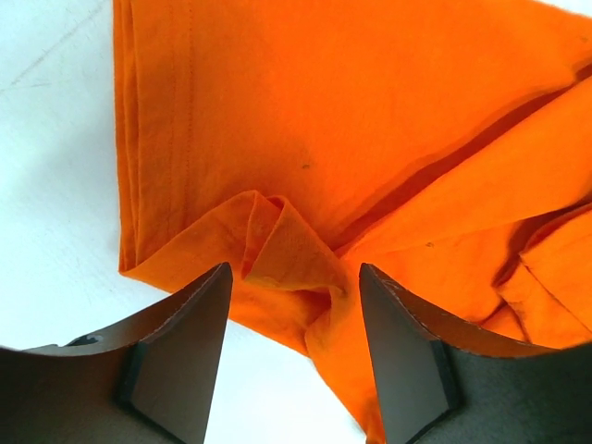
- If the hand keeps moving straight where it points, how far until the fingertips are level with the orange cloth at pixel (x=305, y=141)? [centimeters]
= 5.0
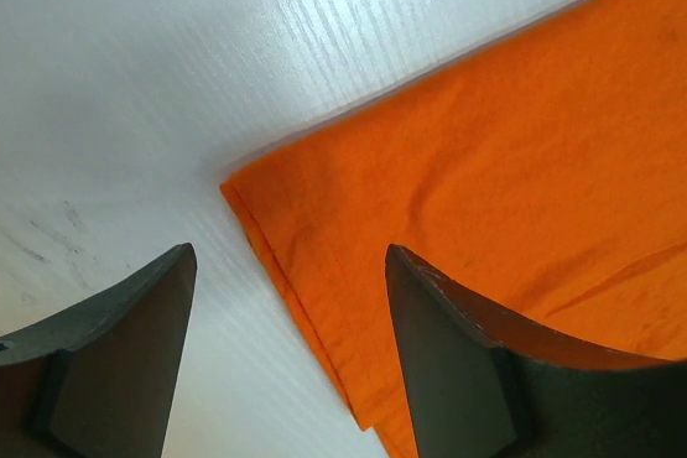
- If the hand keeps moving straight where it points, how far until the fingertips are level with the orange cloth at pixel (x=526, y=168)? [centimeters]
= 5.1
